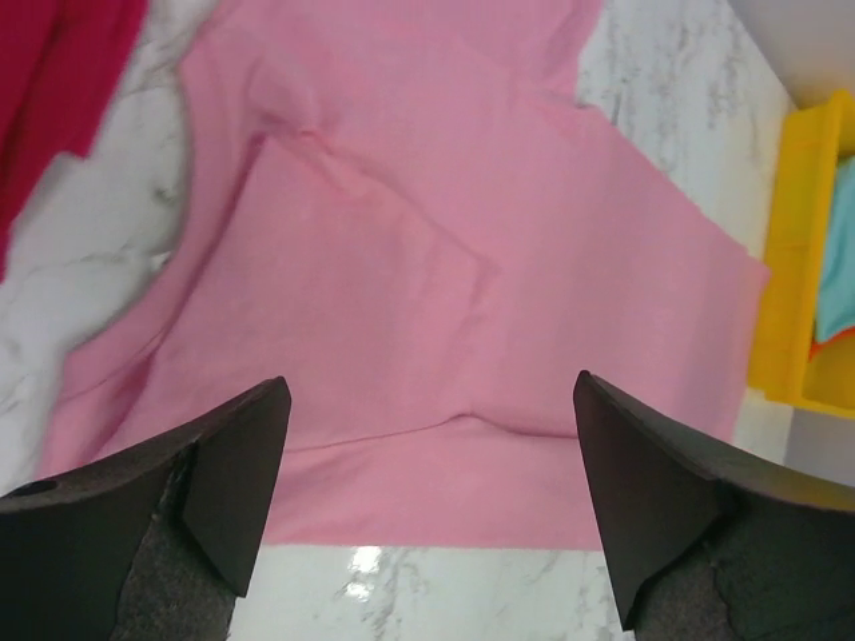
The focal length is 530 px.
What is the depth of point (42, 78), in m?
0.17
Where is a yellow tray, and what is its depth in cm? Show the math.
Location: (818, 136)
Edges: (801, 111), (801, 406)
Apparent size = 406 - 111 = 295 px
True size ~ 35.3 cm
Depth = focal length * true size / apparent size = 530 * 35.3 / 295 = 63.4 cm
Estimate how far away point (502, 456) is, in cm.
39.0
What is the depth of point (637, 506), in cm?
10.2
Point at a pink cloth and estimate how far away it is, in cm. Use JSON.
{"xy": [422, 239], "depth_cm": 33.4}
